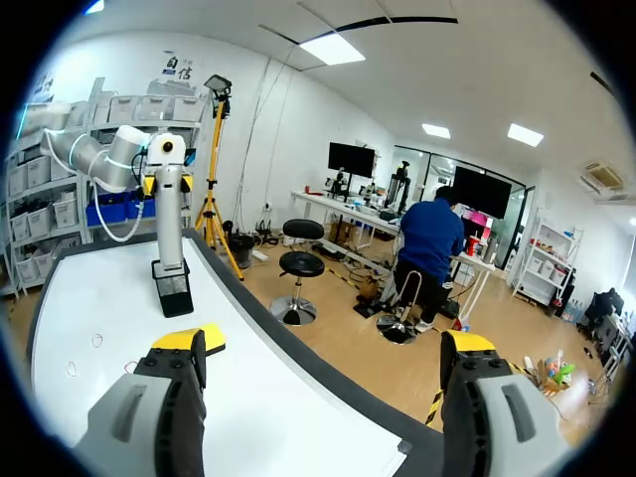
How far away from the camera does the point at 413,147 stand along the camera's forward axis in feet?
16.424

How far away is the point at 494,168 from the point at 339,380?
596.1 centimetres

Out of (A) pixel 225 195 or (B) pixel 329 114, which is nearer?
(A) pixel 225 195

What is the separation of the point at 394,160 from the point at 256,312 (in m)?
5.932

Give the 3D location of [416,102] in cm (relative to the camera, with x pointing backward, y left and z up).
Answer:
(-269.3, -158.1, 237.3)

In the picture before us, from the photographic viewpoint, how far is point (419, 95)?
241.0 cm

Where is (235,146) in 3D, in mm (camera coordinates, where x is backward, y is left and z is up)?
(-2318, 1133, 1244)

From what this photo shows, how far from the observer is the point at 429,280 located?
120.9cm

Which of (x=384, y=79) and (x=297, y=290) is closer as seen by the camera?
(x=297, y=290)

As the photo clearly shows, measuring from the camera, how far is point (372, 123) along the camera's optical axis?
4217mm

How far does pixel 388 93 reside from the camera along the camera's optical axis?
2715 mm

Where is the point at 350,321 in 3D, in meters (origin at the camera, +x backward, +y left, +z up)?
(-1.647, -0.225, -0.647)

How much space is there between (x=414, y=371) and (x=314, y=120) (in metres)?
3.595

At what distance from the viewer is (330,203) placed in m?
2.256

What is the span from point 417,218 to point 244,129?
7.694ft

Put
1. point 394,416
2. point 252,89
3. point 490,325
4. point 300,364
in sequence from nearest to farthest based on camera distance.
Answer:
1. point 394,416
2. point 300,364
3. point 490,325
4. point 252,89

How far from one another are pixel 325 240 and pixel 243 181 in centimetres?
137.5

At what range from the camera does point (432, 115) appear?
2968 mm

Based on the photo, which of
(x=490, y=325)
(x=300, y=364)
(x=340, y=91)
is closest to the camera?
(x=300, y=364)

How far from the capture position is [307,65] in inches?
87.71

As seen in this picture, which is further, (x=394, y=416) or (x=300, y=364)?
(x=300, y=364)

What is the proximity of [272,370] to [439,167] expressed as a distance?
5.829 m

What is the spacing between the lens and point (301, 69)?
236.6 cm
